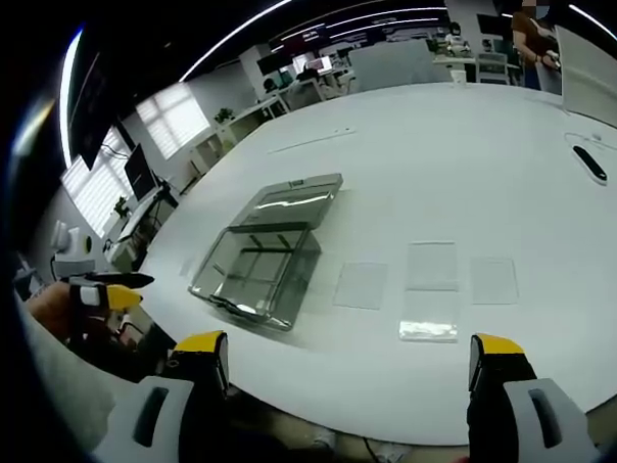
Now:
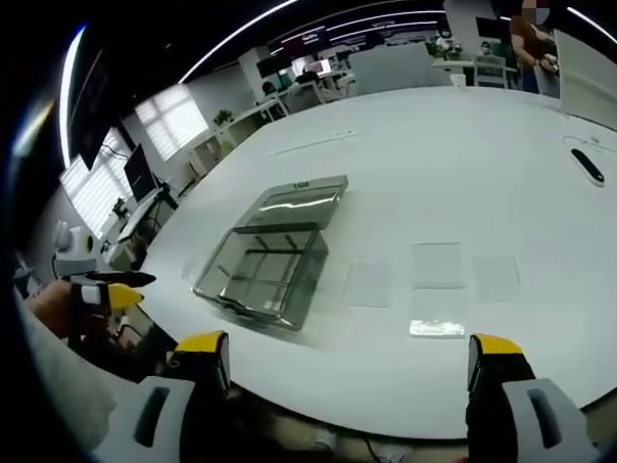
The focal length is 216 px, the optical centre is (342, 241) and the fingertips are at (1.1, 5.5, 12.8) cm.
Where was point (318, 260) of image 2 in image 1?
[309, 259]
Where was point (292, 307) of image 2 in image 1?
[282, 306]
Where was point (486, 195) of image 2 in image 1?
[484, 193]
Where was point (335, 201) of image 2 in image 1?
[329, 200]
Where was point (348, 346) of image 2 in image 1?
[339, 348]
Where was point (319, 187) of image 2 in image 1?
[313, 185]
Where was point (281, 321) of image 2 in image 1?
[273, 321]
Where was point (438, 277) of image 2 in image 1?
[432, 278]
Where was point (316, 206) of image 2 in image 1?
[309, 205]
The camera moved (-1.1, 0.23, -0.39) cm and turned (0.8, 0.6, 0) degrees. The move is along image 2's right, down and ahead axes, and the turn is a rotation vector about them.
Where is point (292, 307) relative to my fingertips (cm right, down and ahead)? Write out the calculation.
In image 1: (282, 306)
Lens distortion: small
Corrected for the turn = (282, 306) rotated by (-0.8, -0.6, 0) degrees = (279, 310)
Parallax in x = 279 - 292 = -13 px
Pixels from centre = 279 - 342 = -63 px
Depth = (focal length * move right - pixels from centre * move ahead) / parallax = (216 * (-1.1) - (-63) * (-0.39)) / (-13) = (-237.6 - 24.57) / (-13) = -262.17 / (-13) = 20.2 cm
Right of the camera ~ -4.9 cm
Down from the camera ~ 6.5 cm
From the fingertips = (right, down, depth) - fingertips = (-4.9, 6.5, 20.2) - (1.1, 5.5, 12.8) = (-6.0, 1.0, 7.4) cm
Between the fingers? no
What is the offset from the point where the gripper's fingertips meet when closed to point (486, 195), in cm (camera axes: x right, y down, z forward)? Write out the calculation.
In image 1: (484, 193)
Lens distortion: too large to triangulate
Depth by eye ~ 24.8 cm
Right of the camera ~ 20.2 cm
Down from the camera ~ -6.3 cm
From the fingertips = (right, down, depth) - fingertips = (20.2, -6.3, 24.8) - (1.1, 5.5, 12.8) = (19.1, -11.8, 12.0) cm
Between the fingers? no
